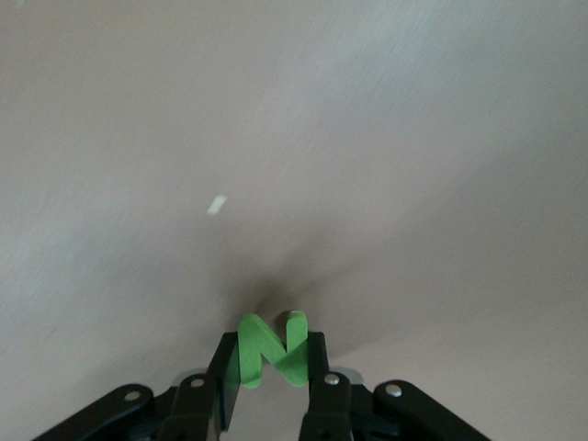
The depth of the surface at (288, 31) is 14.7 cm.
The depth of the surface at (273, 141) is 15.2 cm.
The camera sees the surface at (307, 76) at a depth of 14.9 cm.
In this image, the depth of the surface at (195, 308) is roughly 16.1 cm.
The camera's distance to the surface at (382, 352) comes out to 16.8 cm.
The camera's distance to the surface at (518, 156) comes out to 15.8 cm.
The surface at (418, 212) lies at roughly 15.9 cm from the camera.
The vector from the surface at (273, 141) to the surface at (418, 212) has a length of 7.2 cm.
